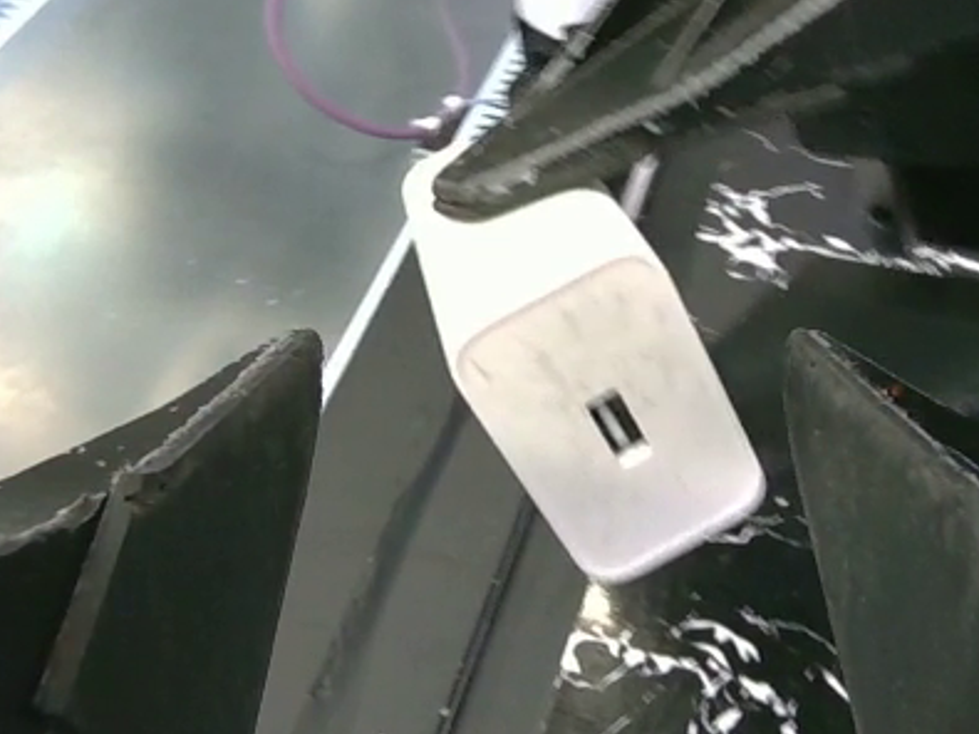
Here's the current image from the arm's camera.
* **the plug located at (581, 365) maximum length:** 0.058 metres.
